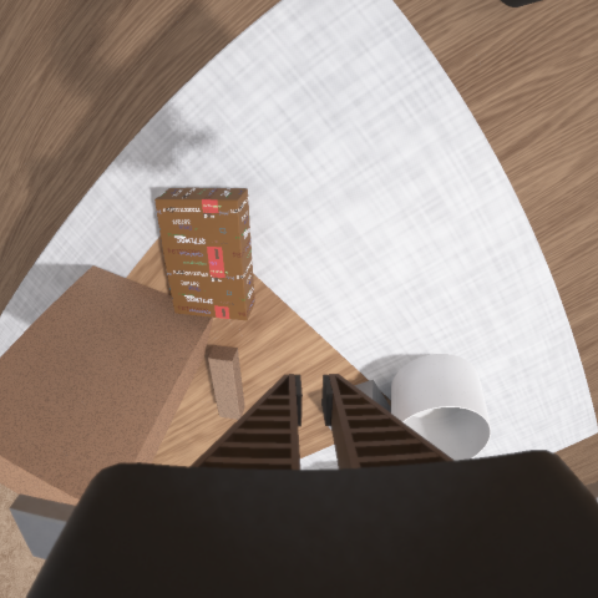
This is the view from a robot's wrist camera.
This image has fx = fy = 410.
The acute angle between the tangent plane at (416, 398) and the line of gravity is 0°.
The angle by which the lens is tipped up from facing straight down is 34°.
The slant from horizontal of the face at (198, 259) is 0°.
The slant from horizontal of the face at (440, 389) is 90°.
